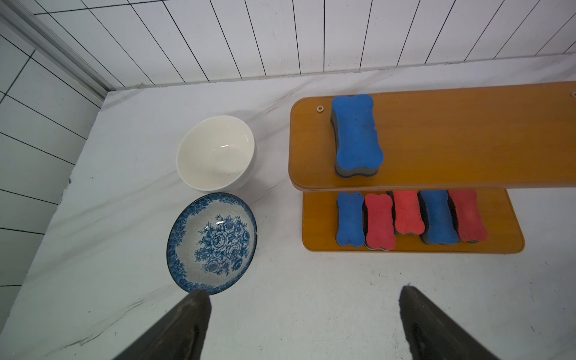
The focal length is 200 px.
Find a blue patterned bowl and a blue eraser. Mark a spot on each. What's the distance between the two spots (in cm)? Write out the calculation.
Blue patterned bowl: pixel (211, 249), depth ≈ 29.6 cm
Blue eraser: pixel (351, 201), depth ≈ 28.2 cm
Offset across the image ≈ 21.2 cm
Depth offset = 29.6 − 28.2 = 1.4 cm
Distance = √(offset across the image² + depth offset²) = √(21.2² + 1.4²) = 21.2 cm
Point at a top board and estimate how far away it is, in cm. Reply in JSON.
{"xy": [477, 138], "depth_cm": 17.5}
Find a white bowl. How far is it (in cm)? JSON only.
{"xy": [217, 150], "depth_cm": 34.7}
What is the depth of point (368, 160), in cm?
15.8
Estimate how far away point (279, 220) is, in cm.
31.2
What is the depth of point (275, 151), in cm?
35.7
